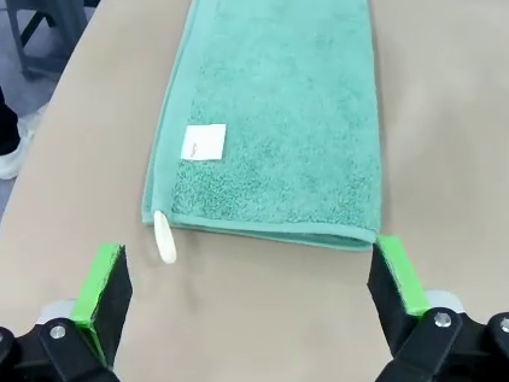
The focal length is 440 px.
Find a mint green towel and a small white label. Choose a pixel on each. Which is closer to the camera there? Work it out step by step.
Mint green towel: at (273, 64), depth ≈ 38.1 cm
Small white label: at (204, 141), depth ≈ 33.0 cm
Compare the depths: 33.0 < 38.1
Closer to the camera: small white label
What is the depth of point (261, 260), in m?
0.290
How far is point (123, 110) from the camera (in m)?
0.351
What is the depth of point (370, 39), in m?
0.384
